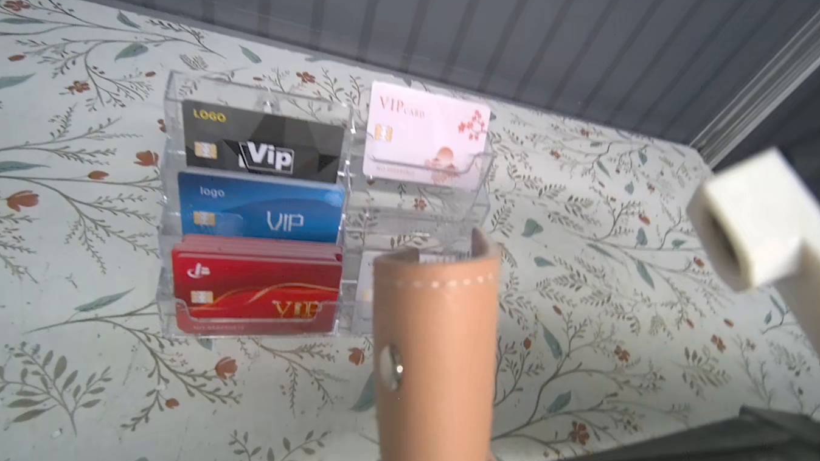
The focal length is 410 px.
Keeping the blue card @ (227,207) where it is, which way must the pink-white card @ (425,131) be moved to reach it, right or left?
left

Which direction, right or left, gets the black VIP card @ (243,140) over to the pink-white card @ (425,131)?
right

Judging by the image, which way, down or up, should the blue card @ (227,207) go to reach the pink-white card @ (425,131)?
up

